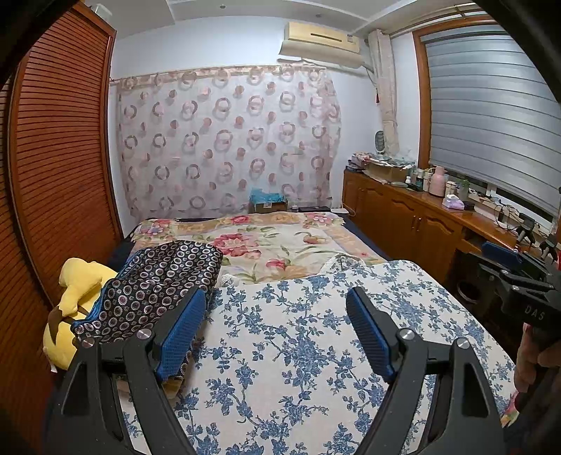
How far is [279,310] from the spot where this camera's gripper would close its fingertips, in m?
0.253

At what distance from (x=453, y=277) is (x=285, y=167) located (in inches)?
70.81

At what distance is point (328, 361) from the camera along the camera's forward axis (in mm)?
267

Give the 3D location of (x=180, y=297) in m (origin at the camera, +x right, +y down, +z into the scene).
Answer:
(-0.139, 0.091, 0.290)

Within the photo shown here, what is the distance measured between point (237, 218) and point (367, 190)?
4.112 feet

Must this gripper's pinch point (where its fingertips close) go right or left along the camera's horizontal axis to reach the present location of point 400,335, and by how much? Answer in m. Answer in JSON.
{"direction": "right", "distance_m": 0.050}

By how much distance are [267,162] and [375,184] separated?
1049mm

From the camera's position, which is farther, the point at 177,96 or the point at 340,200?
the point at 340,200

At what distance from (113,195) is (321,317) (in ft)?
4.281

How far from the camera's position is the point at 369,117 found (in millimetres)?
2044

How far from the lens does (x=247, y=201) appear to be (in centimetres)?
215.0

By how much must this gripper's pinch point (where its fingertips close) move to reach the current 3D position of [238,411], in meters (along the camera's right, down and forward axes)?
(-0.043, 0.178, 0.067)

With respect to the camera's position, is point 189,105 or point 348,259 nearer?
point 348,259

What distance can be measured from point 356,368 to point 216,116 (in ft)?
6.884

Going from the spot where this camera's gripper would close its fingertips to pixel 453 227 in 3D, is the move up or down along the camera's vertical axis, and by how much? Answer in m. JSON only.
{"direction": "up", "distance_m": 0.090}

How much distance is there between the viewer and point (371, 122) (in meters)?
2.074

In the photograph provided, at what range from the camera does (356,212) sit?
215.9 cm

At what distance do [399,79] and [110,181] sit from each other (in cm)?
266.3

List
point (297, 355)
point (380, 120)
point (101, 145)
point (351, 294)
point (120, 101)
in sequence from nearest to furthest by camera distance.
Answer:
point (351, 294) < point (297, 355) < point (101, 145) < point (120, 101) < point (380, 120)

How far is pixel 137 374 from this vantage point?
0.050 metres

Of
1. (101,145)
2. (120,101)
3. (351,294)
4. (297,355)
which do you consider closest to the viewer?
(351,294)

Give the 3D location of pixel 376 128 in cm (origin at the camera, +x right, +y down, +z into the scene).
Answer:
(118.2, -126.2, 211.2)

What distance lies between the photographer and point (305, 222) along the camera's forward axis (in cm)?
145.4

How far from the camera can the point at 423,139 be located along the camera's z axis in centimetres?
150.9

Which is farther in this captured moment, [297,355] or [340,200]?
[340,200]

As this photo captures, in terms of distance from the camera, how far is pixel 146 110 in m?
1.553

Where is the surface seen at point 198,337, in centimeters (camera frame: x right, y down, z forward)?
(-12.0, 16.0, 30.2)
